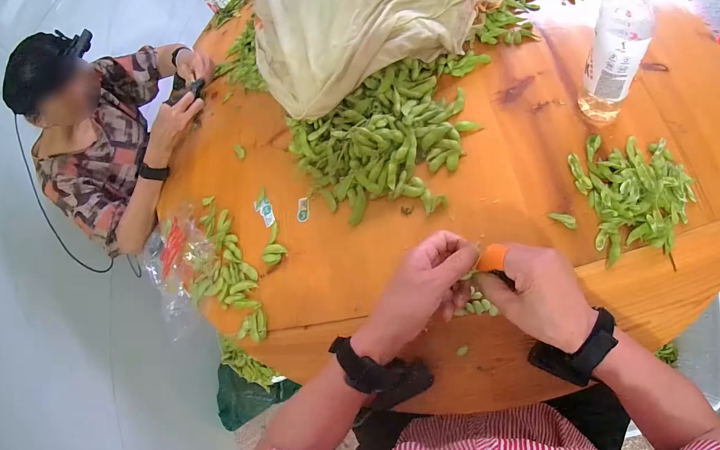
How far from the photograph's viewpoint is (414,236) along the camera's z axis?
1.347ft

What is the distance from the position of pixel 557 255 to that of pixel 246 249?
1.318 feet

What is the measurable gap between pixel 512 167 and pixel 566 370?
244 mm

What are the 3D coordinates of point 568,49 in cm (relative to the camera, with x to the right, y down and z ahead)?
(29.5, -26.4, 40.6)

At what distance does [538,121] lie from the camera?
39.5cm

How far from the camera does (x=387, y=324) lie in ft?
0.999

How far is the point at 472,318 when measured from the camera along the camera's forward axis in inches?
14.07

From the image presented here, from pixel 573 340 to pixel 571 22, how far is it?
1.580 feet

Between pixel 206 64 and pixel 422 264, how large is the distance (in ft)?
1.870

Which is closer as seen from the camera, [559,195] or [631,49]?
[631,49]

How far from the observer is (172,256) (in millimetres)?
469

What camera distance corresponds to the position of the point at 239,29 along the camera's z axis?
708mm

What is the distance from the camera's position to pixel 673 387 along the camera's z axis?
195mm

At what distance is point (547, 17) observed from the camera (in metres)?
0.434

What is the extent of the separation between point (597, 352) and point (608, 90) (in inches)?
11.16

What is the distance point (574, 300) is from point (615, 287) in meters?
0.104

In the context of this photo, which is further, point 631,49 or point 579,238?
point 579,238

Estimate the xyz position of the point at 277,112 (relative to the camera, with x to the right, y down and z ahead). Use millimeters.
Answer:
(-142, -179, 547)

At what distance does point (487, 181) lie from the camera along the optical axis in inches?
15.62

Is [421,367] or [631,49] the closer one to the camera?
[631,49]

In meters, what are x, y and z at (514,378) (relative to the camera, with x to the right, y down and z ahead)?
(0.160, 0.171, 0.332)
